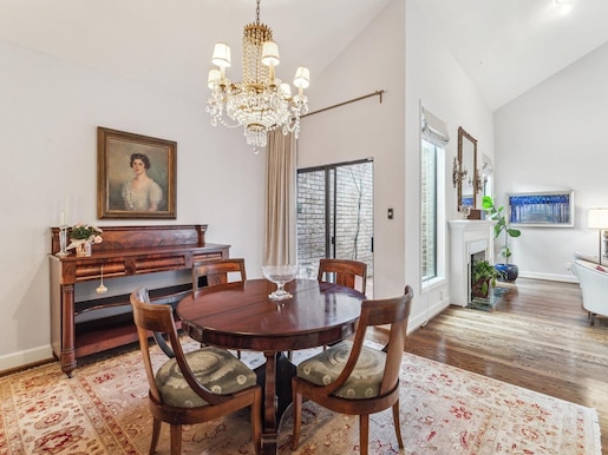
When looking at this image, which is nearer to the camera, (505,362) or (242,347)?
(242,347)

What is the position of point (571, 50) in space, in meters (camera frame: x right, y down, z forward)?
(4.79, -3.17, 5.68)

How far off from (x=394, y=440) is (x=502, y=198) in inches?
271

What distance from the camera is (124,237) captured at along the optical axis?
10.4 ft

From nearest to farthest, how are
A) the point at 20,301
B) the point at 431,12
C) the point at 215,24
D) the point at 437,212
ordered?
the point at 20,301 → the point at 215,24 → the point at 431,12 → the point at 437,212

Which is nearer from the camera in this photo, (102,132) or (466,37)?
(102,132)

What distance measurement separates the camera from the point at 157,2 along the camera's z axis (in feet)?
8.97

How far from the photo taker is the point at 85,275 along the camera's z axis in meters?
2.57

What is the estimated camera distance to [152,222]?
3445mm

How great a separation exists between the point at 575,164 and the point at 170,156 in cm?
737

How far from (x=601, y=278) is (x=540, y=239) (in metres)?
3.49

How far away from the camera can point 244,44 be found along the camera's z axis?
95.9 inches

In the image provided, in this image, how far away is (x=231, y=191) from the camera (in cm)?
427

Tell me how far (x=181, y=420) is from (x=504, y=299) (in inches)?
202

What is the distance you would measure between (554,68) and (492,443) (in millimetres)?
7275

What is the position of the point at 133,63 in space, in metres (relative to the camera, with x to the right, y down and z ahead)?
(-1.71, -1.65, 3.13)

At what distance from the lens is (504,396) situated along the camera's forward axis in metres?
2.22

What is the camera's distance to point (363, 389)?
4.93 feet

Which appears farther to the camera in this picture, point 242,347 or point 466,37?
point 466,37

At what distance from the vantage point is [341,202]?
4.21m

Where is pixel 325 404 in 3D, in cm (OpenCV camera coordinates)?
(10, 89, 154)

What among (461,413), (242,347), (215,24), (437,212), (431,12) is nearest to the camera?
(242,347)

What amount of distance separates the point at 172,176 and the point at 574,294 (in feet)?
21.3
